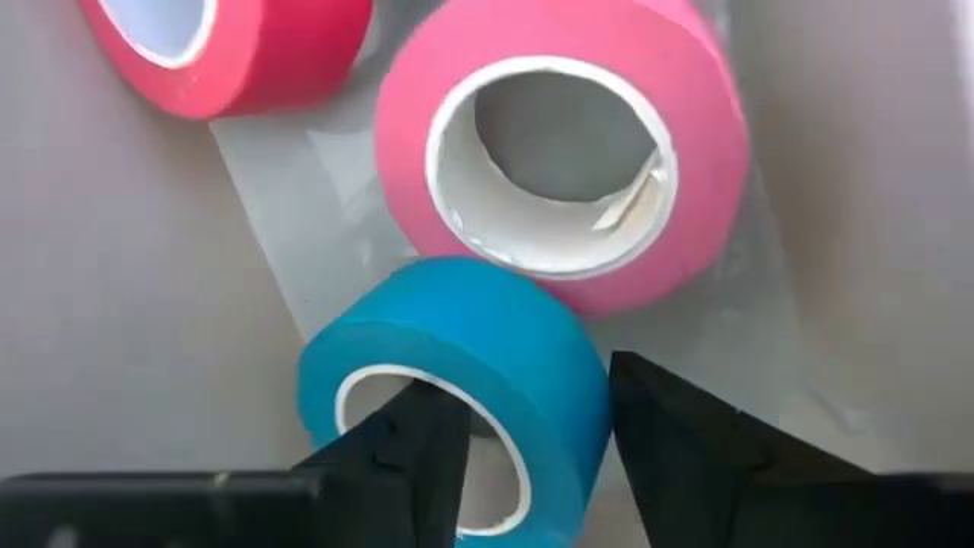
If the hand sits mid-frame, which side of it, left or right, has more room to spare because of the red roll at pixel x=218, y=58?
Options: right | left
right

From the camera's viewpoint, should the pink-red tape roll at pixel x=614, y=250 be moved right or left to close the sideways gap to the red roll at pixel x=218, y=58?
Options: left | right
left

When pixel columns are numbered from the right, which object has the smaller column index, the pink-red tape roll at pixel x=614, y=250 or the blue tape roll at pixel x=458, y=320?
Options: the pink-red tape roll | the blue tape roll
the pink-red tape roll

